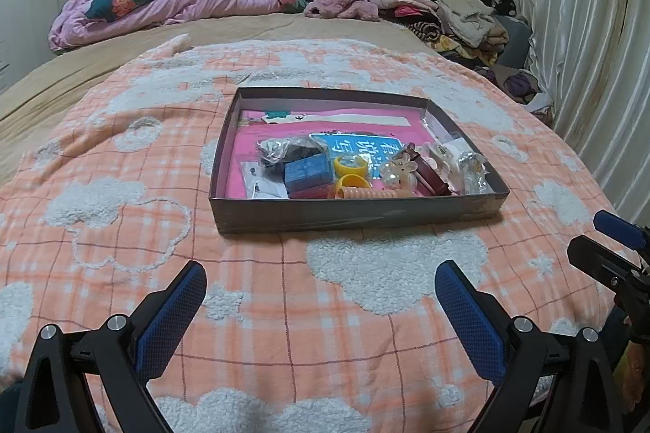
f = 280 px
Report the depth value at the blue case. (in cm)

25.5cm.

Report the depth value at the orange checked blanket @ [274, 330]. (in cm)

17.8cm.

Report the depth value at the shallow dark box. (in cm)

23.4cm.

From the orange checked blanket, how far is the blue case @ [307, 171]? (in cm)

14.1cm.

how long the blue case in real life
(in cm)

4.6cm.

